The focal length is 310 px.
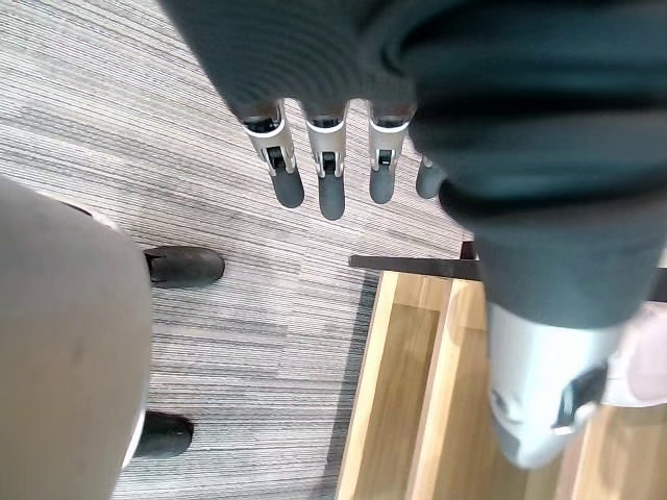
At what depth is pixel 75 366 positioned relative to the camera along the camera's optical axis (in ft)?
0.47

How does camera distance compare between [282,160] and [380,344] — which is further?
[380,344]

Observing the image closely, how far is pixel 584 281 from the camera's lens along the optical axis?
0.05 meters

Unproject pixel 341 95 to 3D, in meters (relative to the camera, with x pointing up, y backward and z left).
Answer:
(0.039, -0.076, 0.000)

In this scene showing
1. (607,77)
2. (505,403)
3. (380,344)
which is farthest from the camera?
(380,344)

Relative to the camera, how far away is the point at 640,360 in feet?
0.70

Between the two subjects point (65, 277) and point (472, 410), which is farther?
point (472, 410)

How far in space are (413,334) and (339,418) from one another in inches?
9.61

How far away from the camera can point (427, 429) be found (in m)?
0.40

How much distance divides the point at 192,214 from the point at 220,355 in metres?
0.25

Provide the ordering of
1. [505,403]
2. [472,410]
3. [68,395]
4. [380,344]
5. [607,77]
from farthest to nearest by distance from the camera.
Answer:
1. [380,344]
2. [472,410]
3. [68,395]
4. [505,403]
5. [607,77]

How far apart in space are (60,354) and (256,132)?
0.13 m

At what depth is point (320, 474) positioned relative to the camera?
2.090 feet

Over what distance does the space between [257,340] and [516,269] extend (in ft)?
1.87

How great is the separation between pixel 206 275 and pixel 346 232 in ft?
0.90

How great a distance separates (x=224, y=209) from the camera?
1.777 ft

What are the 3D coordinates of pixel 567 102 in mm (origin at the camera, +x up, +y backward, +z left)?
(20, -41, -29)

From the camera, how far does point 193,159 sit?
0.52 metres

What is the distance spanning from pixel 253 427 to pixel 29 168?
531 mm

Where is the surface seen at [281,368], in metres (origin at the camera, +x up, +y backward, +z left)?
(-0.207, -0.595, 0.115)

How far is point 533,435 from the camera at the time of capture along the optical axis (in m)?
0.07

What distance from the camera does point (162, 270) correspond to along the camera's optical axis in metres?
0.46
